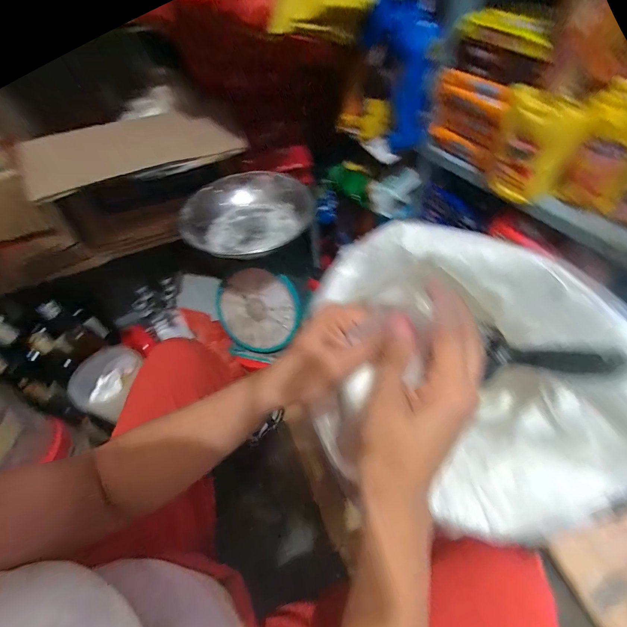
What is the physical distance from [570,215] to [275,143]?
0.623 m

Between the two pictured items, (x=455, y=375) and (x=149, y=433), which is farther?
(x=149, y=433)

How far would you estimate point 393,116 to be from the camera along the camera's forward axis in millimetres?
540

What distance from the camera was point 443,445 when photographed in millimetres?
160

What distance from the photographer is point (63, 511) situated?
234 mm

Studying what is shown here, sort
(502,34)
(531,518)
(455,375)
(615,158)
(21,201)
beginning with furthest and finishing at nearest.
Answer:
(21,201)
(502,34)
(615,158)
(531,518)
(455,375)

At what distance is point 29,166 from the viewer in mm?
737

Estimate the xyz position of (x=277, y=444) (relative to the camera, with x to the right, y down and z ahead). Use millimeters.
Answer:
(-96, 355, 805)

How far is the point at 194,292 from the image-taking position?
125.9 cm

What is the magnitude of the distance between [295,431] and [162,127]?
0.769 metres

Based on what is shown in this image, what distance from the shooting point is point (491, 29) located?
411mm

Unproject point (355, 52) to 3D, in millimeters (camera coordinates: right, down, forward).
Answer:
(74, -468, 533)

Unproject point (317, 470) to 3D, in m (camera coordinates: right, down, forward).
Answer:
(0.009, 0.408, 0.772)

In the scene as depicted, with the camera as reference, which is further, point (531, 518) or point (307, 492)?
point (307, 492)

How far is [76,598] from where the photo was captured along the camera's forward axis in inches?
7.30

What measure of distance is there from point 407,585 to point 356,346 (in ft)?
0.449

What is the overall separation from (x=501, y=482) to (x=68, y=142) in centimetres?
97.5

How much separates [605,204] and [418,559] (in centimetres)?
41.8

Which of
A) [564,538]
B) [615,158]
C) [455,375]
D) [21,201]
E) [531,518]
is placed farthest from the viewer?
[564,538]

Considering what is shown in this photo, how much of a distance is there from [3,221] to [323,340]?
67.7 cm

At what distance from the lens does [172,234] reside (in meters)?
0.718

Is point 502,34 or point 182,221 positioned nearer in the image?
point 502,34

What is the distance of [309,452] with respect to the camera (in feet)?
2.603
